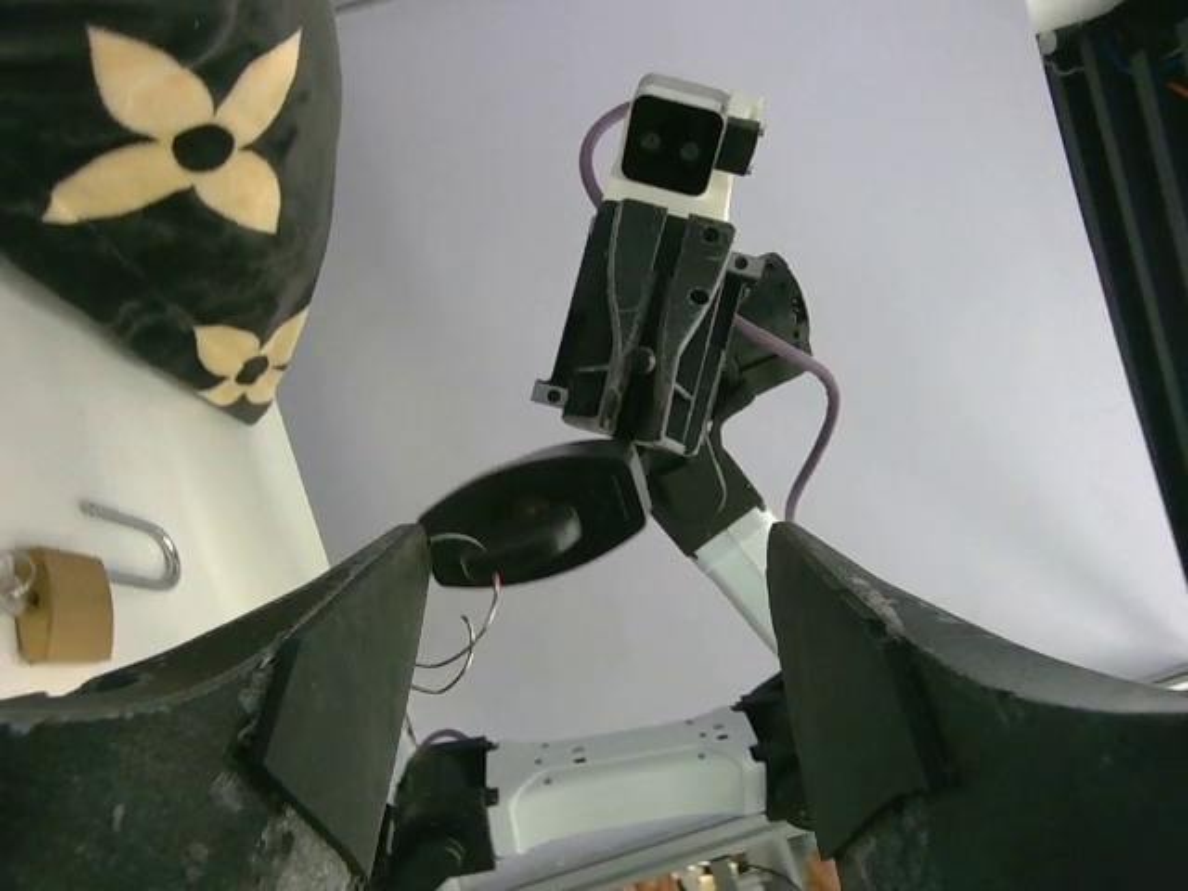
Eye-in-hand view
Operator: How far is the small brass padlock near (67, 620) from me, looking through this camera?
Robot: It's roughly 0.350 metres from the lens.
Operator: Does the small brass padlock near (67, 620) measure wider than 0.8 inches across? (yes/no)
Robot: yes
